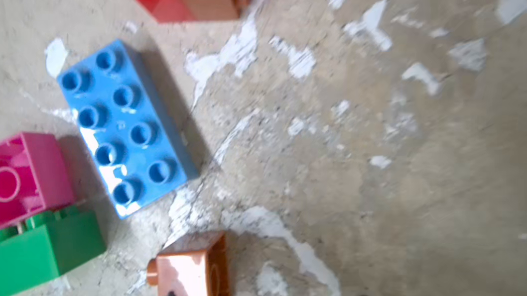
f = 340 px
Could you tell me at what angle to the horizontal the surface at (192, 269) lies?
0 deg

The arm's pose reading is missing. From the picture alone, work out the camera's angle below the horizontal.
86 deg

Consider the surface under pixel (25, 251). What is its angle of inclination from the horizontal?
1 deg

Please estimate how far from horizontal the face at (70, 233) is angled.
88 deg

